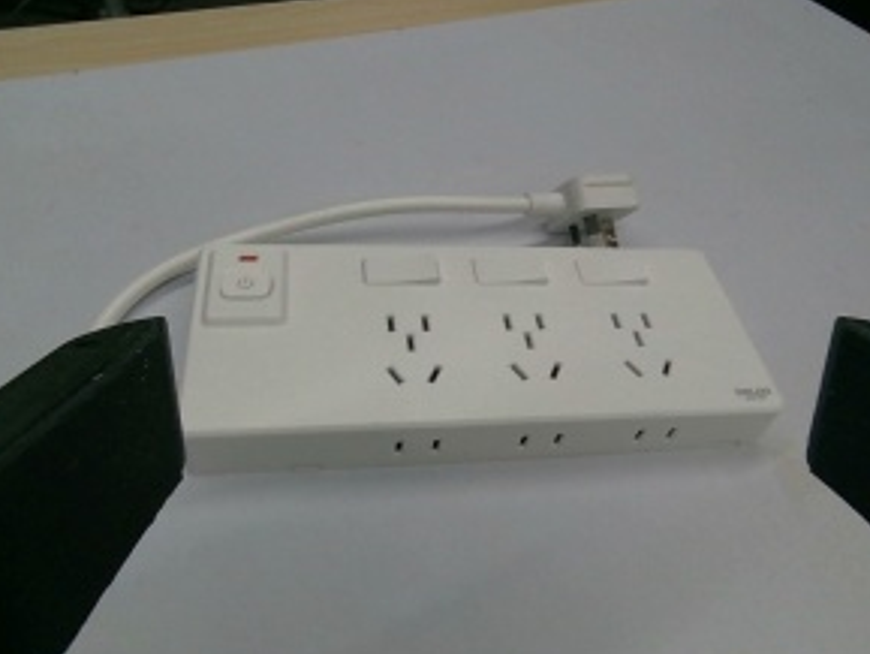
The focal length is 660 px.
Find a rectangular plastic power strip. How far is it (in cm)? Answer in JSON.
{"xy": [383, 357], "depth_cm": 22.9}
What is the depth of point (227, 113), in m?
0.351
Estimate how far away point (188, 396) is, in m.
0.209
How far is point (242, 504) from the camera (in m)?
0.213
